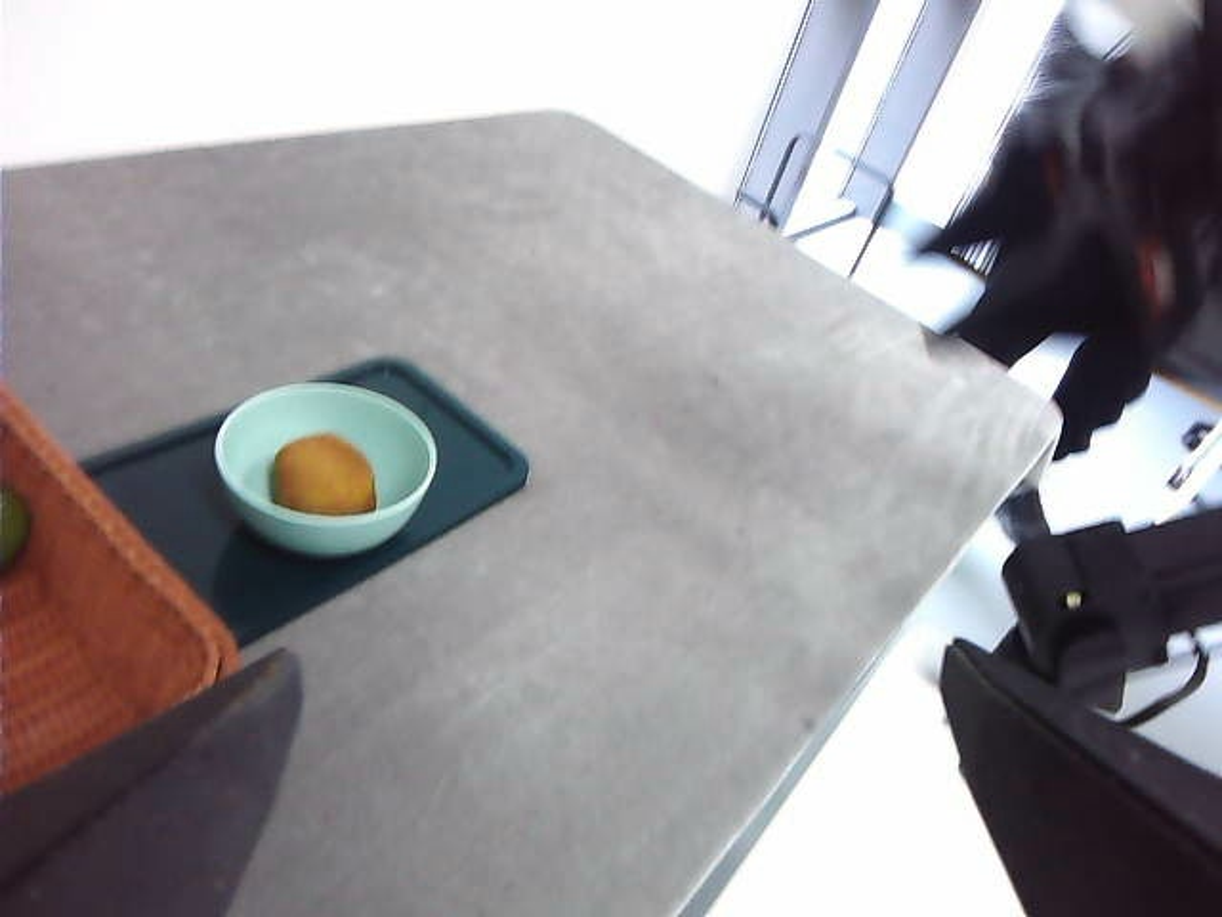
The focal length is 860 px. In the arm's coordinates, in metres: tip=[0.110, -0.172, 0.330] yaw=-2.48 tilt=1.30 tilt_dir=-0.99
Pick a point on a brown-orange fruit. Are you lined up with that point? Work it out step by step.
Brown-orange fruit: pixel (321, 476)
Where the gripper would land if it went straight down: below the picture
Offset right in the picture: about -0.117 m
Offset up in the picture: about 0.319 m
Picture right, in the arm's axes = (cos(yaw), sin(yaw)) = (cos(-2.48), sin(-2.48)) = (-0.789, -0.614)
Picture up, in the arm's axes = (-sin(yaw), cos(yaw)) = (0.614, -0.789)
Move = offset right * picture right + offset up * picture up = -0.117 * (-0.789, -0.614) + 0.319 * (0.614, -0.789) = (0.288, -0.180) m
Goal = tip + move = (0.110, -0.172) + (0.288, -0.180) = (0.398, -0.352) m
Length of the move = sqrt(0.288^2 + (-0.180)^2) = 0.340 m
Lined up (within 0.02 m)? 0.340 >= 0.02, so no
